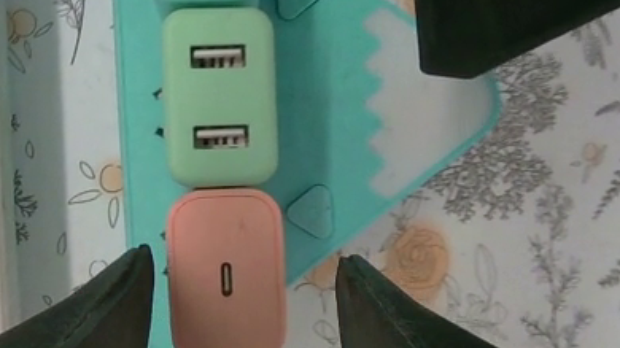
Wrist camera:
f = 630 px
The teal socket @ (336, 94) lies, in relation to the pink plug @ (228, 278), on the right side of it in the image.
Left/right direction to push the teal socket @ (336, 94) to the green plug @ (220, 97): left.
In image terms, the vertical direction the teal socket @ (336, 94) must move to reach the pink plug @ (228, 278) is down.
